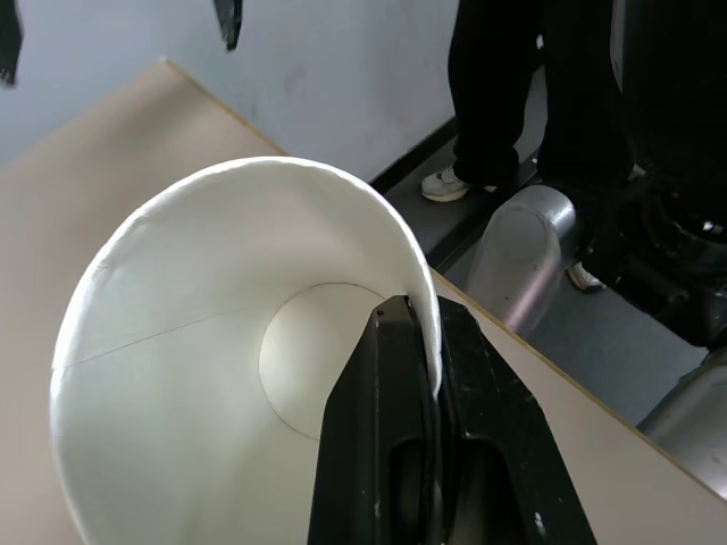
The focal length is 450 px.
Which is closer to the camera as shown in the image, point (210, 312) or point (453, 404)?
point (453, 404)

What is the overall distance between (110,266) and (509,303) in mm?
397

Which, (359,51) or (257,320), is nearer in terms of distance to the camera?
(257,320)

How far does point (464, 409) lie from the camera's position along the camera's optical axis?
6.1 cm

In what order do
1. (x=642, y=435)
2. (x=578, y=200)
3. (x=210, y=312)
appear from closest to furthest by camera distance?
(x=210, y=312)
(x=642, y=435)
(x=578, y=200)

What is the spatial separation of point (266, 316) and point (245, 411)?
0.028 m

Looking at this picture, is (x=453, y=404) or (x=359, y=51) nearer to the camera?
(x=453, y=404)

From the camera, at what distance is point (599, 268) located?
393 mm

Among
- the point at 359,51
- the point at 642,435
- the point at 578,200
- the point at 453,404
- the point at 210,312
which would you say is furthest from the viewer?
the point at 359,51

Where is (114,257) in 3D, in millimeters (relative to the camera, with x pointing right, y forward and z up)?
(-44, 79, 3)

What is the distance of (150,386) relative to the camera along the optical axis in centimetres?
9.7

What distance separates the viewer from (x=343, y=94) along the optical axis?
2.919 feet

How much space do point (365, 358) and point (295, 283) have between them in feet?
0.216

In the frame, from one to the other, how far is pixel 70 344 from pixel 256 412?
0.061 metres

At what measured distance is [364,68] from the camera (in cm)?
88.5

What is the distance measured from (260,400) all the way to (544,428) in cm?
9.2

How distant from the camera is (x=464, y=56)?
32.86 inches

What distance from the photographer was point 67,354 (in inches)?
3.09

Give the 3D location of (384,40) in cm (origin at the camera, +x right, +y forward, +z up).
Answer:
(4.1, 87.6, 46.2)

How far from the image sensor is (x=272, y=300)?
5.21 inches

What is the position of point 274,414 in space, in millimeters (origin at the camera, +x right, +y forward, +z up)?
(-27, 134, -42)

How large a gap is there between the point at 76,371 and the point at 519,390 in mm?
76

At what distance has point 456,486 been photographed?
62 mm
